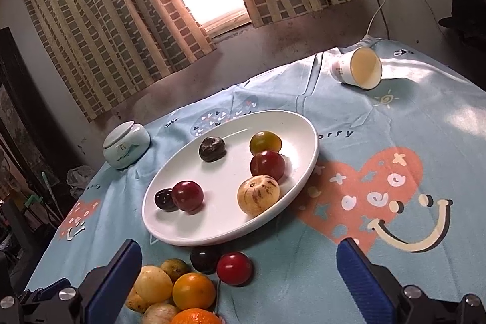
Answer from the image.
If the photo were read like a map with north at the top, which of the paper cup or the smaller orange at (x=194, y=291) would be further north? The paper cup.
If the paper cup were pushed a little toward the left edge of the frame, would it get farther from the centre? No.
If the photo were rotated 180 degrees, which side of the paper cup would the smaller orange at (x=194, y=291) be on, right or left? Right.
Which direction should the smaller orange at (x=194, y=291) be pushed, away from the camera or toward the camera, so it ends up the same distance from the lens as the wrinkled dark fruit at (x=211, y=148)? Away from the camera.
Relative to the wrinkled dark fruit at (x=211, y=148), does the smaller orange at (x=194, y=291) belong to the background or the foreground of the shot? The foreground.
